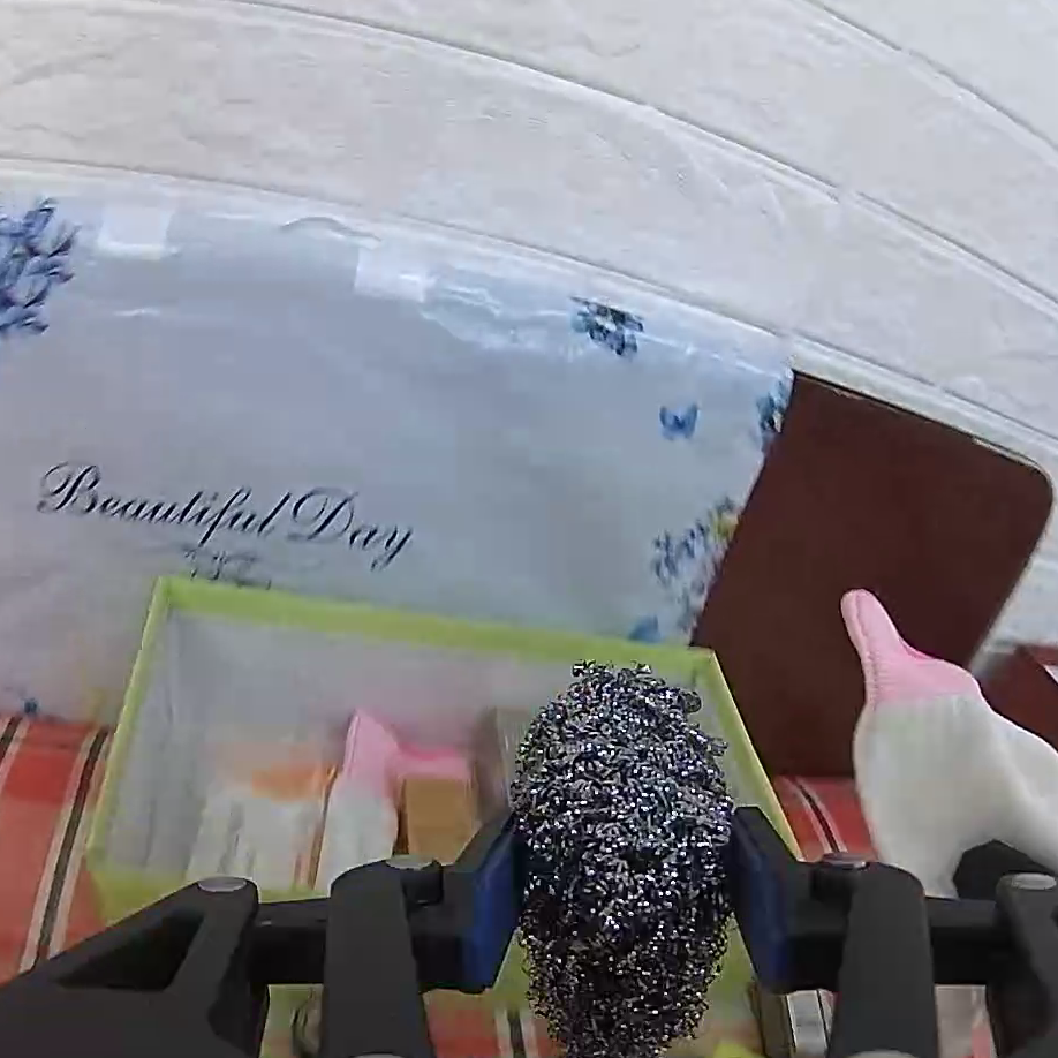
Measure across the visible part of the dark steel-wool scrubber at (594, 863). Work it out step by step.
Real size ≈ 3.2 cm
Edges: (522, 862), (729, 866)
Apparent size = √((729 − 522)² + (866 − 862)²) = 207 px
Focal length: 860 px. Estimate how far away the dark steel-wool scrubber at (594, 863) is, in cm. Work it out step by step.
Distance from the camera = focal length × real size / apparent size = 860 × 3.2 / 207 = 13.3 cm
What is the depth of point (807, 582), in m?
0.451
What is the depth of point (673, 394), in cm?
36.7
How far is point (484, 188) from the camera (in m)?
0.314
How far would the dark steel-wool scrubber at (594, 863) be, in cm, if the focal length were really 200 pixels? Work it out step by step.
Distance from the camera = focal length × real size / apparent size = 200 × 3.2 / 207 = 3.1 cm
